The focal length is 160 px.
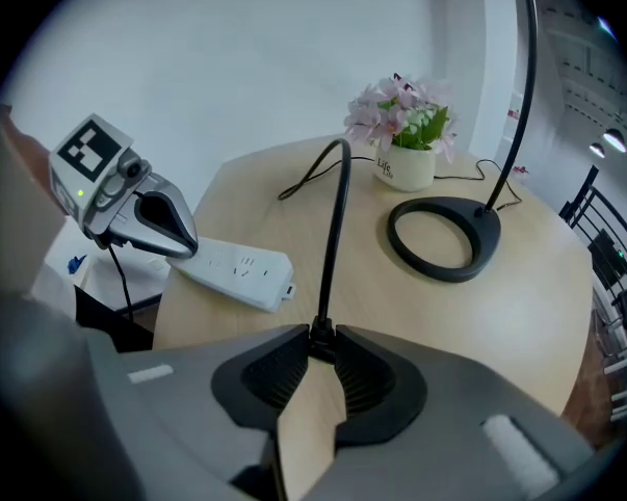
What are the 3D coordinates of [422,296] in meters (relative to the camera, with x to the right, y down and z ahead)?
(0.114, 0.049, 0.140)

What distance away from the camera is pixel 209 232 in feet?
0.871

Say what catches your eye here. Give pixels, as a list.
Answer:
- black plug [321,337]

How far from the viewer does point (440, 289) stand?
139 mm

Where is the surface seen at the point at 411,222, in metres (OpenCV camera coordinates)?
(0.142, -0.040, 0.203)

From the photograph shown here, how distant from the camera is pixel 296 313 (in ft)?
0.495

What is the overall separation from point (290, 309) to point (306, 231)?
4.47 inches

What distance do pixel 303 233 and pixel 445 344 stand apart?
0.701 feet

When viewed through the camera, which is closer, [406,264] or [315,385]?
[315,385]

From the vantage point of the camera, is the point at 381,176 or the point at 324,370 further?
the point at 381,176

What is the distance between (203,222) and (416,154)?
421 mm

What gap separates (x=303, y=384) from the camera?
10.9 centimetres

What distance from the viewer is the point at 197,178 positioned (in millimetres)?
557

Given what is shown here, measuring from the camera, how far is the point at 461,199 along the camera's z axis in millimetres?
201

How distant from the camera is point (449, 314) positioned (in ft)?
0.402

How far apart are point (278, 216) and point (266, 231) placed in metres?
0.036

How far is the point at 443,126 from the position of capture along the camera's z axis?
147 millimetres
